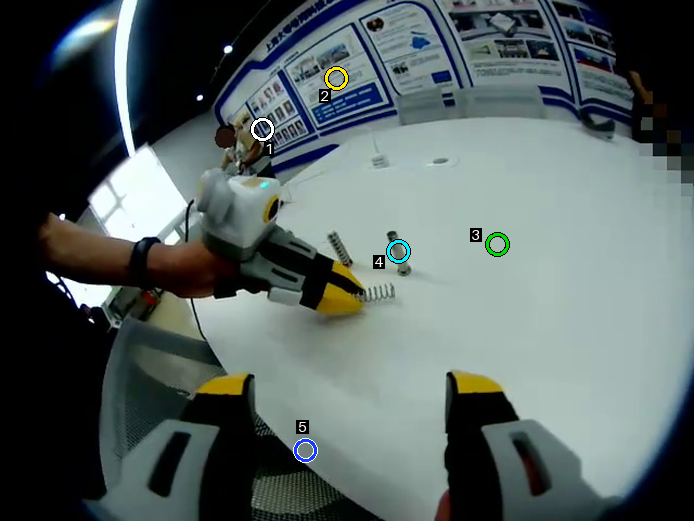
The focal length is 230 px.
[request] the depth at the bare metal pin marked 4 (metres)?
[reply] 0.25
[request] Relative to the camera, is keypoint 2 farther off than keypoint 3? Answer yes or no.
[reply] Yes
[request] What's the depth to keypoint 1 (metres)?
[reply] 3.06
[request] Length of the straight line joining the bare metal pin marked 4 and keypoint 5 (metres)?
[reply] 0.23
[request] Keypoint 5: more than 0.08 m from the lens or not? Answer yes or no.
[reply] Yes
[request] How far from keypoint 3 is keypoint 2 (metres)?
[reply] 2.65
